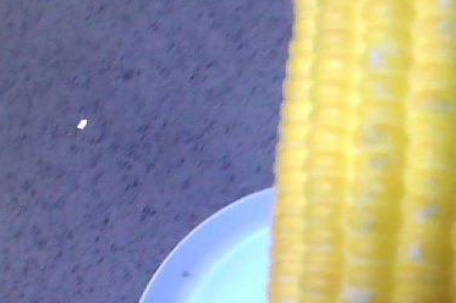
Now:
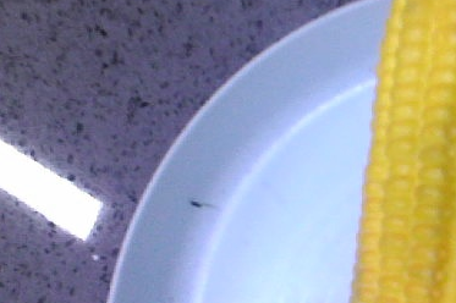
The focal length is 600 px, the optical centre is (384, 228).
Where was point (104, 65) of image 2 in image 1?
[128, 186]
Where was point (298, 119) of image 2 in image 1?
[251, 236]
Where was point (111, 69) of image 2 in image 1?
[133, 188]
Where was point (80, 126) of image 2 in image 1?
[106, 222]
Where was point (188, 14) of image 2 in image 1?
[187, 164]
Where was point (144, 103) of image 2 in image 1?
[152, 213]
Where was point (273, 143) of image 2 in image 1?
[234, 248]
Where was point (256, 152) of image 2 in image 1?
[224, 252]
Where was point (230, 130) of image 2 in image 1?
[212, 239]
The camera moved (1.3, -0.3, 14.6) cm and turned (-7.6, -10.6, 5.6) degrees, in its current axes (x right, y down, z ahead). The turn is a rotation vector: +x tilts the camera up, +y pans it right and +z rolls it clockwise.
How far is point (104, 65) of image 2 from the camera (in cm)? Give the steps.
In image 1: (128, 186)
Lens distortion: small
Without the rotation = (128, 186) rotated by (7.6, 10.6, -5.6) degrees = (242, 129)
Parallax in x = 242 - 104 = 138 px
Pixels from centre = 242 - 384 = -142 px
Depth = (focal length * move right - pixels from centre * move ahead) / parallax = (600 * 1.3 - (-142) * 14.6) / 138 = (780 - (-2073.2)) / 138 = 2853.2 / 138 = 20.7 cm
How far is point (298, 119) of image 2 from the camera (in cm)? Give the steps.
In image 1: (251, 236)
Lens distortion: small
Without the rotation = (251, 236) rotated by (7.6, 10.6, -5.6) degrees = (361, 164)
Parallax in x = 361 - 298 = 63 px
Pixels from centre = 361 - 384 = -23 px
Depth = (focal length * move right - pixels from centre * move ahead) / parallax = (600 * 1.3 - (-23) * 14.6) / 63 = (780 - (-335.8)) / 63 = 1115.8 / 63 = 17.7 cm
